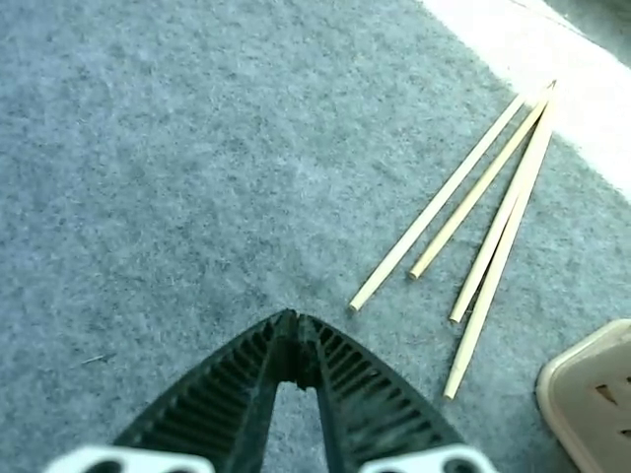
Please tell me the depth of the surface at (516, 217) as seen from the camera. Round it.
0.22 meters
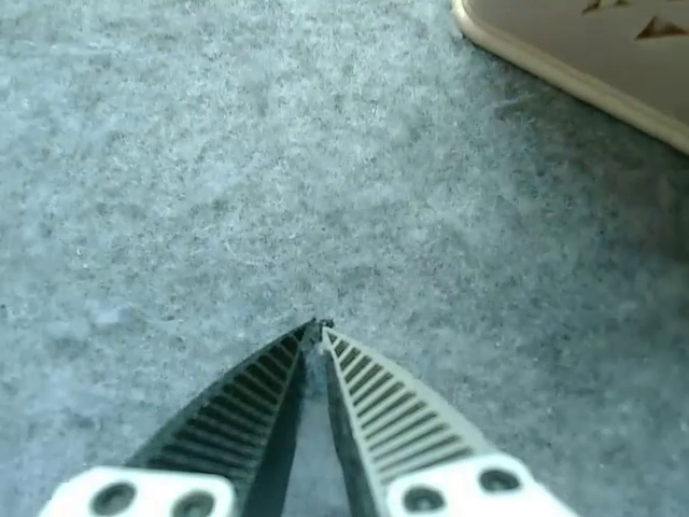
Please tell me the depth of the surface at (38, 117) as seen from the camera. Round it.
0.16 meters
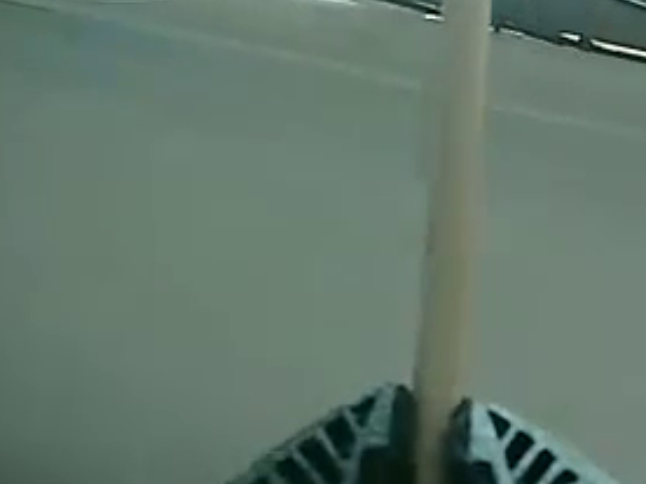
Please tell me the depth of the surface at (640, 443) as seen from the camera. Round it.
0.44 meters
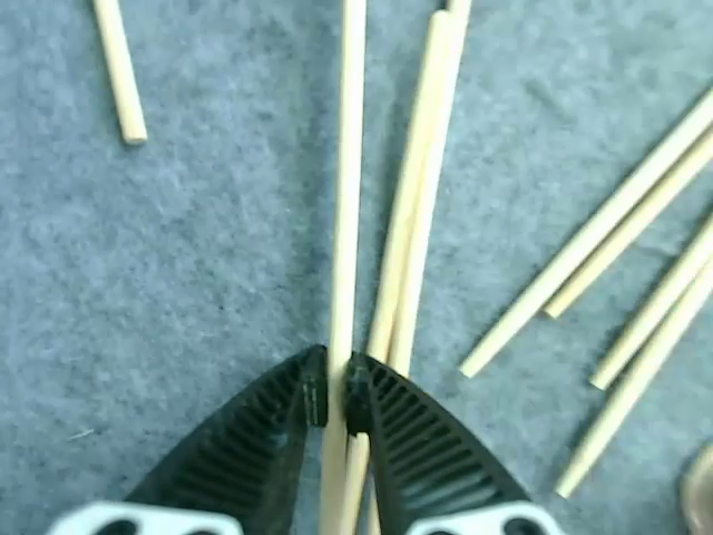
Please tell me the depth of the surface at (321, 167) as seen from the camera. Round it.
0.14 meters
